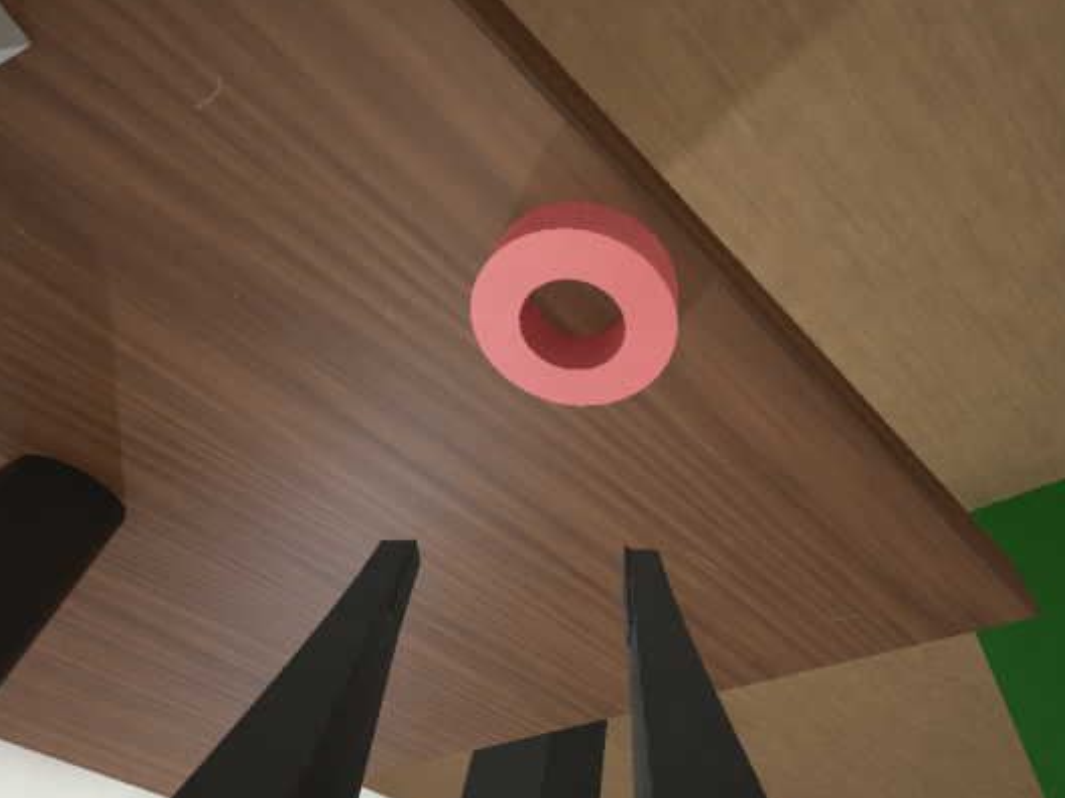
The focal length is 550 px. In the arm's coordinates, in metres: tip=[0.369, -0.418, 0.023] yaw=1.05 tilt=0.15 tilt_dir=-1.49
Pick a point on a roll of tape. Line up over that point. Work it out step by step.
Roll of tape: pixel (596, 258)
Going straight down, the gripper lands at: (589, 289)
Gap right in the image ≈ 0.003 m
Gap up in the image ≈ 0.020 m
Image right, in the arm's axes = (cos(yaw), sin(yaw)) = (cos(1.05), sin(1.05)) = (0.498, 0.867)
Image up, in the arm's axes = (-sin(yaw), cos(yaw)) = (-0.867, 0.498)
Move = gap right × image right + gap up × image up = 0.003 × (0.498, 0.867) + 0.020 × (-0.867, 0.498) = (-0.016, 0.013) m
Goal = tip + move = (0.369, -0.418) + (-0.016, 0.013) = (0.353, -0.405) m
Distance to move = √((-0.016)² + 0.013²) = 0.021 m
Lined up to begin with (within 0.02 m)? 0.021 ≥ 0.02, so no
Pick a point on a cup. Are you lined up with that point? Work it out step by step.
Cup: pixel (5, 577)
Going straight down, the gripper lands at: (589, 289)
Gap right in the image ≈ -0.251 m
Gap up in the image ≈ -0.142 m
Image right, in the arm's axes = (cos(yaw), sin(yaw)) = (cos(1.05), sin(1.05)) = (0.498, 0.867)
Image up, in the arm's axes = (-sin(yaw), cos(yaw)) = (-0.867, 0.498)
Move = gap right × image right + gap up × image up = -0.251 × (0.498, 0.867) + (-0.142) × (-0.867, 0.498) = (-0.002, -0.288) m
Goal = tip + move = (0.369, -0.418) + (-0.002, -0.288) = (0.367, -0.706) m
Distance to move = √((-0.002)² + (-0.288)²) = 0.288 m
Lined up (within 0.02 m)? 0.288 ≥ 0.02, so no
